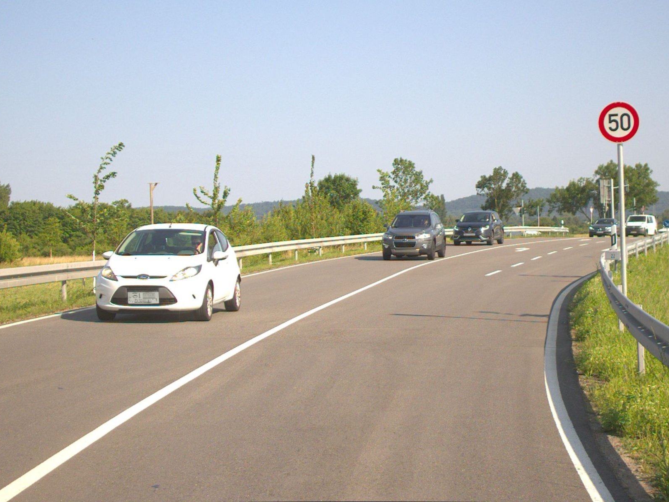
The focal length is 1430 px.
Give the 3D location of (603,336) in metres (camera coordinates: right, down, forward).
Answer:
(3.24, 1.03, 17.23)

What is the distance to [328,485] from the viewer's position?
27.2ft

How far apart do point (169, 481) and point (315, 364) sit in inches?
258

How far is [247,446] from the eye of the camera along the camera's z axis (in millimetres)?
9750

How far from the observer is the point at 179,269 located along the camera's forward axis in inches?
849

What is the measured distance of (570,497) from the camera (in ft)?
26.2

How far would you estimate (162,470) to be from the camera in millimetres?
8686

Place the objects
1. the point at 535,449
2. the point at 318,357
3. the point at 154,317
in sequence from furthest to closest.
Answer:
the point at 154,317 > the point at 318,357 > the point at 535,449

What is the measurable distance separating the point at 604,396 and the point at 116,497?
5727 mm

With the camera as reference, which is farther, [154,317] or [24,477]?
[154,317]

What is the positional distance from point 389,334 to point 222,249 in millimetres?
5653

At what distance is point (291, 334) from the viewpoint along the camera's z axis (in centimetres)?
1845

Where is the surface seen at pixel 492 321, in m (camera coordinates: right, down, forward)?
(2.34, 1.03, 21.12)

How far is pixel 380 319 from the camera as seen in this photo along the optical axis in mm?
21522

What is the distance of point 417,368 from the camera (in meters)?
14.6

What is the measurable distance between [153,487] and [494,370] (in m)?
6.98

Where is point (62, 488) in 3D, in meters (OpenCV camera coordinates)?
(-1.53, 1.33, 8.06)

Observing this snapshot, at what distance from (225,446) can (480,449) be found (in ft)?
5.63

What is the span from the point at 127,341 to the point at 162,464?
8754mm

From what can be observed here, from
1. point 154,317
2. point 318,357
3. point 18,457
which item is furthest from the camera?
point 154,317

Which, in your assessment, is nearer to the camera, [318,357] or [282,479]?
[282,479]

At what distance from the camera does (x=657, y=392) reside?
11990 millimetres

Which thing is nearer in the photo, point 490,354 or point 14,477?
point 14,477
